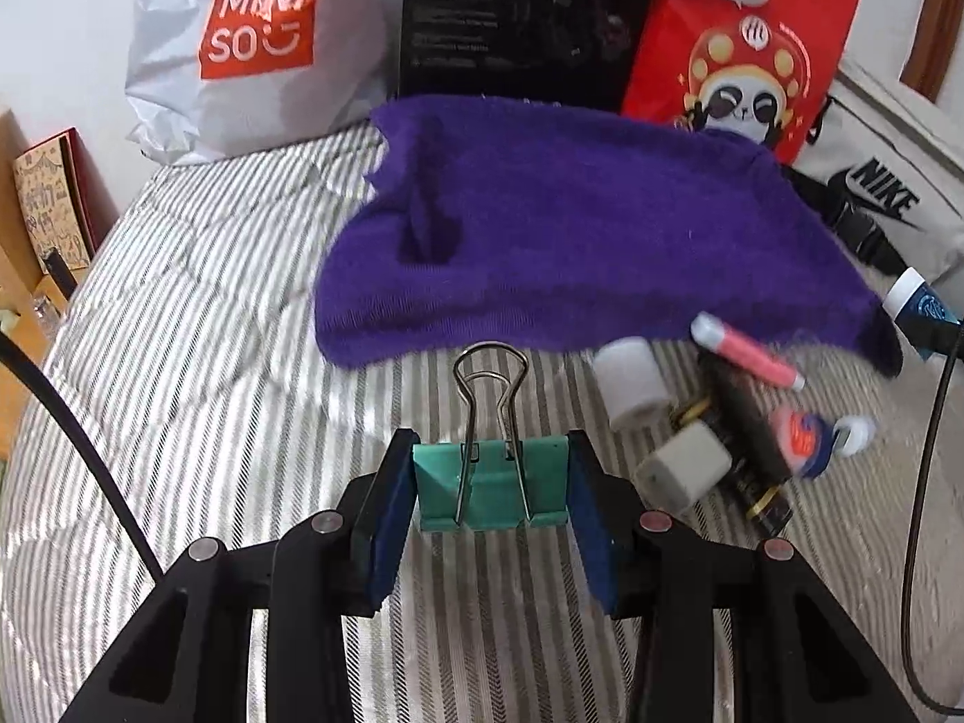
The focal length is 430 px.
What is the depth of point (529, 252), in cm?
23.7
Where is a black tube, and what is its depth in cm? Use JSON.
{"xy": [746, 426], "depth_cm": 16.5}
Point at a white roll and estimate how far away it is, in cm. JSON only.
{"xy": [627, 381], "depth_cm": 16.7}
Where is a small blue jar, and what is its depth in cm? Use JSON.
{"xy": [802, 441], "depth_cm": 16.1}
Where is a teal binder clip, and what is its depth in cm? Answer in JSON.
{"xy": [492, 486], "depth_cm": 10.8}
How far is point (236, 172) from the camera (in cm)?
27.4
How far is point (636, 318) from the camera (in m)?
0.193
